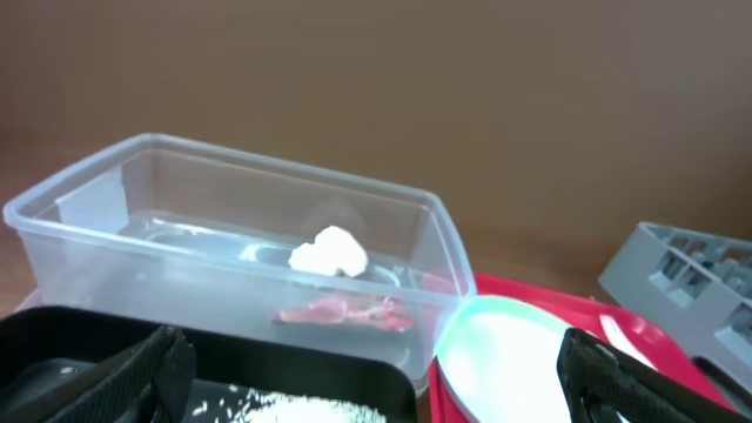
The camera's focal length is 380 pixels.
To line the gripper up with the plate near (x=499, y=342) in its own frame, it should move 12.3cm to the right and 21.2cm down.
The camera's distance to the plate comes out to 38.1cm.
